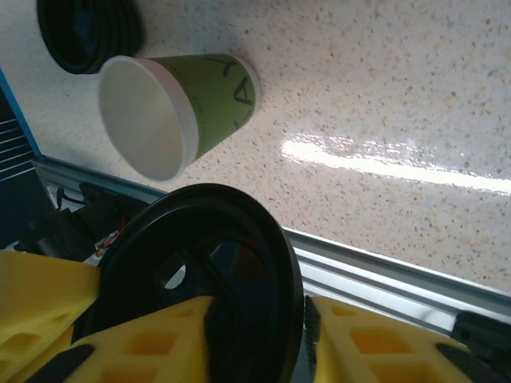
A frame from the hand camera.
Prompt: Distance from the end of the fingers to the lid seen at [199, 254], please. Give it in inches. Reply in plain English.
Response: Measured from the fingertips, the lid seen at [199, 254] is 1.7 inches away.

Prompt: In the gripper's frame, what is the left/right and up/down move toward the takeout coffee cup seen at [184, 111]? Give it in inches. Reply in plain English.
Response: Centering the claw on the takeout coffee cup seen at [184, 111] means moving it 1.8 inches left and 1.3 inches up.

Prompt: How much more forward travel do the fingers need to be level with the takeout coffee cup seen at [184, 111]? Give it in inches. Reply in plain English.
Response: To be level with the takeout coffee cup seen at [184, 111], the gripper must still advance 4.9 inches.

